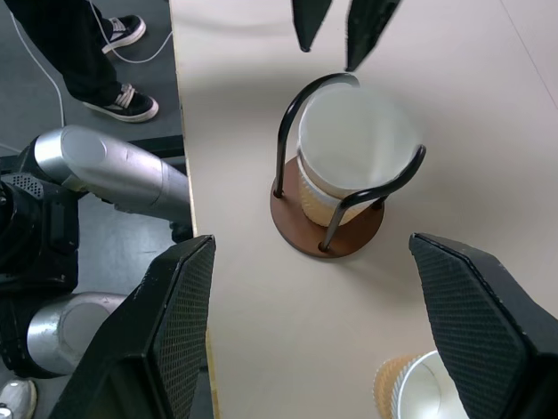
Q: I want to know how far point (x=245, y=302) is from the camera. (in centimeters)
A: 30 cm
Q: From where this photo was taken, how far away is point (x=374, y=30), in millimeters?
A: 156 mm
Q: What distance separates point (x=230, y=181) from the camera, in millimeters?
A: 329 mm
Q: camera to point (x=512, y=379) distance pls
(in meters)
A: 0.06 m
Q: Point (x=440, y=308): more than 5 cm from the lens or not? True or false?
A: true
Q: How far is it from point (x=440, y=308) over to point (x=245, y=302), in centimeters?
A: 23 cm
